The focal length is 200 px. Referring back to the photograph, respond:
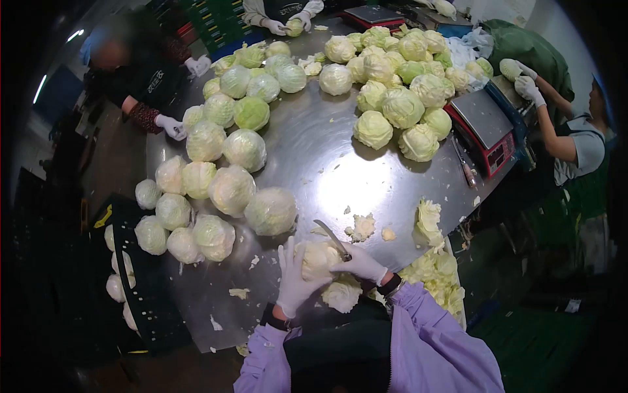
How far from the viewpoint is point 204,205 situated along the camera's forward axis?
2.242ft

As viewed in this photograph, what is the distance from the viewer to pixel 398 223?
1.818ft

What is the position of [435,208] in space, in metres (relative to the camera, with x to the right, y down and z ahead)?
(0.364, 0.043, 0.537)

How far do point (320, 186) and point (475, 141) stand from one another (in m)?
0.585

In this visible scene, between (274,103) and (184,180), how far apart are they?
0.447 meters

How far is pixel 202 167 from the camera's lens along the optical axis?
55.8 centimetres

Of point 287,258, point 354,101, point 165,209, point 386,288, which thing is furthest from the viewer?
point 354,101

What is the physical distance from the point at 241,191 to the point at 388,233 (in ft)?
1.386

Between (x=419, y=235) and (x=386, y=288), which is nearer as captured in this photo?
(x=386, y=288)

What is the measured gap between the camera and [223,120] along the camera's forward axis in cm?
62.8

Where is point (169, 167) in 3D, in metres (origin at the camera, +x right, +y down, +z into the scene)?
(-0.498, -0.089, 0.543)

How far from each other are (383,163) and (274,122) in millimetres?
417

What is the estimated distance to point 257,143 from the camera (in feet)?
1.882

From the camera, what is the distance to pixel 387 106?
1.661 ft

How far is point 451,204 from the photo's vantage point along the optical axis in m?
0.550

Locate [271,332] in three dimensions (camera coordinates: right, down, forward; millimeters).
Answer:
(-94, 292, 341)

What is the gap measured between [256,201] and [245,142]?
19.2 cm

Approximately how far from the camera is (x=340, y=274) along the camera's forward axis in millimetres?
517

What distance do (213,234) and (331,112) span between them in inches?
21.97

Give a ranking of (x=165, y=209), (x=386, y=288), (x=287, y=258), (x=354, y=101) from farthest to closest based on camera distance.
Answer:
(x=354, y=101)
(x=165, y=209)
(x=287, y=258)
(x=386, y=288)

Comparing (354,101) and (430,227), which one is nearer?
(430,227)

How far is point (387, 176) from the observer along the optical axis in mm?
598

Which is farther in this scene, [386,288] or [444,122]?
[444,122]
